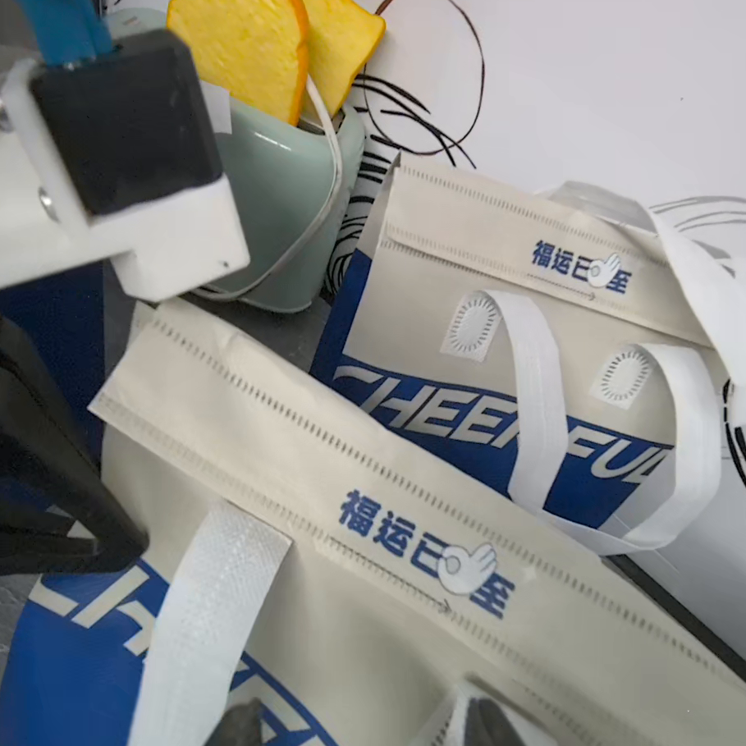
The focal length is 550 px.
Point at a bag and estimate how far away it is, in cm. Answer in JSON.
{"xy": [556, 432], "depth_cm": 23.7}
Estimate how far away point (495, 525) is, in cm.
13.7
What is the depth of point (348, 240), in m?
0.579
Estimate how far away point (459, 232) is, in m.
0.233
